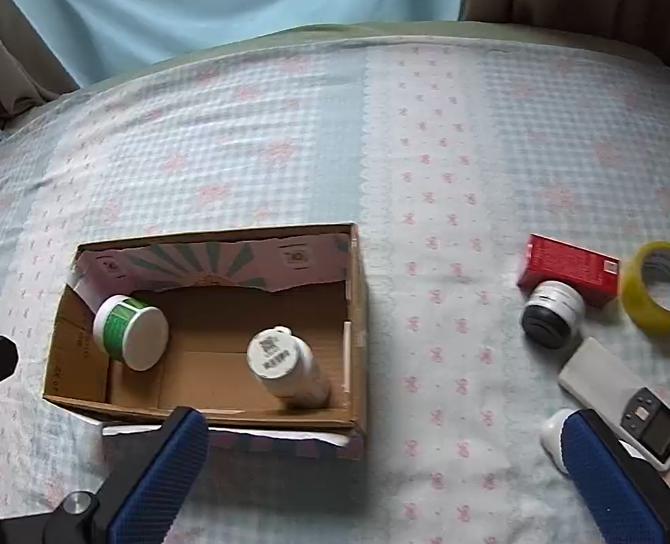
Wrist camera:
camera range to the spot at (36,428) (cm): 39.2
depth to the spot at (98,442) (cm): 37.2
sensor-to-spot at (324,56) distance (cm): 59.5
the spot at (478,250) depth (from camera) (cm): 40.1
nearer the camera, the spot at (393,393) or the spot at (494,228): spot at (393,393)
